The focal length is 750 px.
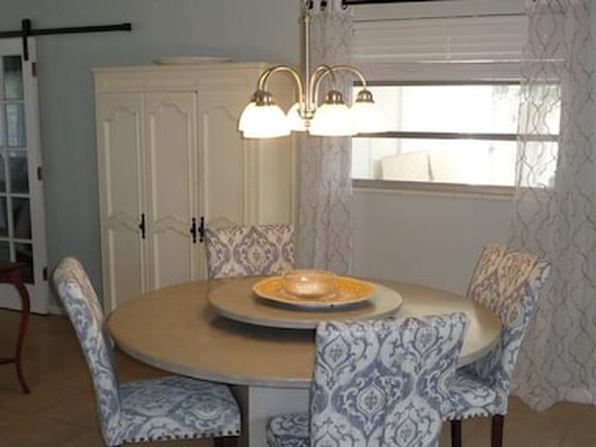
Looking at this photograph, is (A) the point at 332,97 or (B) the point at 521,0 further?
(B) the point at 521,0

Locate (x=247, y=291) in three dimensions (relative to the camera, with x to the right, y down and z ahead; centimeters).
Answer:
(-20, 28, 304)

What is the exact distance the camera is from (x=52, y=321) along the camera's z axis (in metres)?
5.40

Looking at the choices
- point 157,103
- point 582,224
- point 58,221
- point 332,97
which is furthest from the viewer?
point 58,221

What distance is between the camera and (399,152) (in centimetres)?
434

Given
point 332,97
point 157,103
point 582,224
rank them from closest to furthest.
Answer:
point 332,97
point 582,224
point 157,103

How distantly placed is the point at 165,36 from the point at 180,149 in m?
0.90

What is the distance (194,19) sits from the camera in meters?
4.77

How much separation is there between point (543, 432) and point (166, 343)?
2.00m

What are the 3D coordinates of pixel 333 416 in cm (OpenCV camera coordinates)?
(10, 53, 205)

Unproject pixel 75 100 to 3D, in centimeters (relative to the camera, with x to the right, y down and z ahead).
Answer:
(-155, -85, 525)

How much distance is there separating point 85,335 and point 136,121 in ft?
7.66

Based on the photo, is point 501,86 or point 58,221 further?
point 58,221

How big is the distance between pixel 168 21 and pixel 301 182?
4.79ft

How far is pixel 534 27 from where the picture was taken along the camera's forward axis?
3.73m

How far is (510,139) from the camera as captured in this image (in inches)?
158

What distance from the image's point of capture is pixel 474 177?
13.6ft

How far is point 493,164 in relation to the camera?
4.11m

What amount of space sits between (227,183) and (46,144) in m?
1.82

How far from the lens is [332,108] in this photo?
7.75 ft

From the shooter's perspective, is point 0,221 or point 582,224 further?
point 0,221

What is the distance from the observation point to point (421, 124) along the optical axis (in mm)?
4260

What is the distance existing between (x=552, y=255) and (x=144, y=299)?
2059mm
